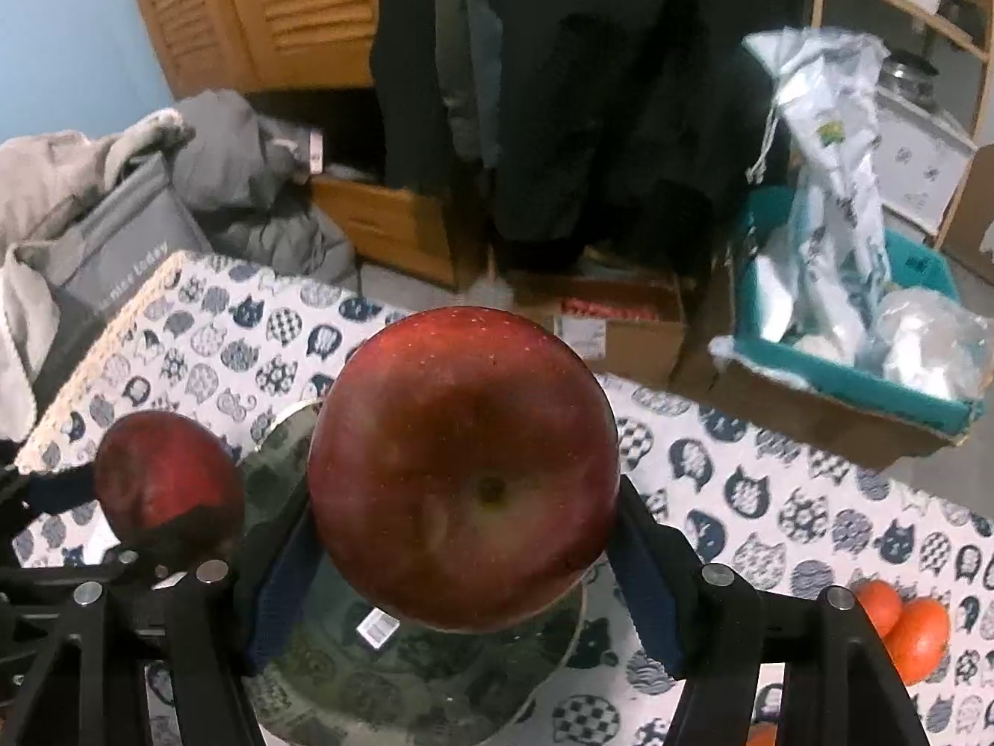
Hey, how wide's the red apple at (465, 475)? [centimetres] Close to 6.7 cm.
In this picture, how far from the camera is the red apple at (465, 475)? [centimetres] The red apple at (465, 475) sits about 8.8 cm away.
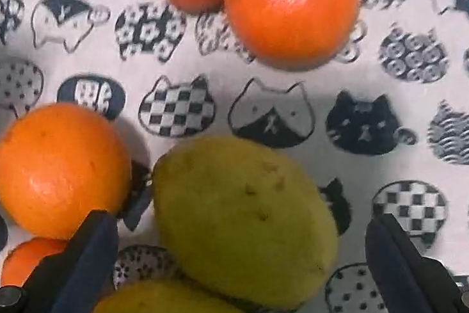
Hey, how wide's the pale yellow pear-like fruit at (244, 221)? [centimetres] Close to 7.4 cm.
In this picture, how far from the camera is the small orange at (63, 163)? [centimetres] The small orange at (63, 163) sits about 14.3 cm away.
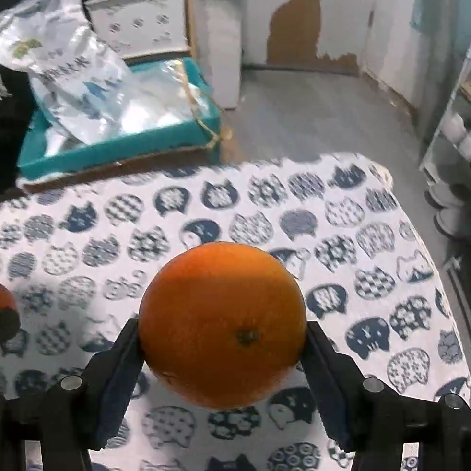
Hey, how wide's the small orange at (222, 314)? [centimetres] Close to 5.9 cm.
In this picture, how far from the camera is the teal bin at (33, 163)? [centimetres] The teal bin at (33, 163) sits about 39.7 cm away.
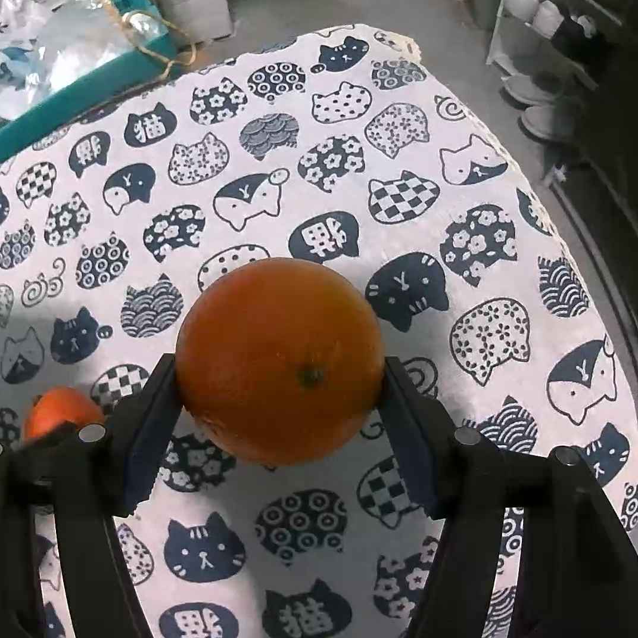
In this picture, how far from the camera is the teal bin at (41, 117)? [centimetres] The teal bin at (41, 117) sits about 34.5 cm away.
